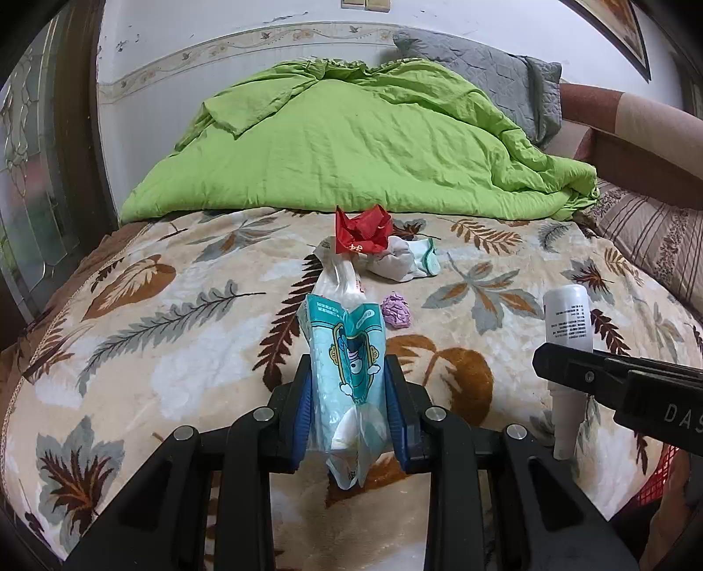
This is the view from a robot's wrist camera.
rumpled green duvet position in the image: <352, 145>
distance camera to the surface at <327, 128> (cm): 51.7
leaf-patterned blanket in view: YES
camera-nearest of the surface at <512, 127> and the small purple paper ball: small purple paper ball
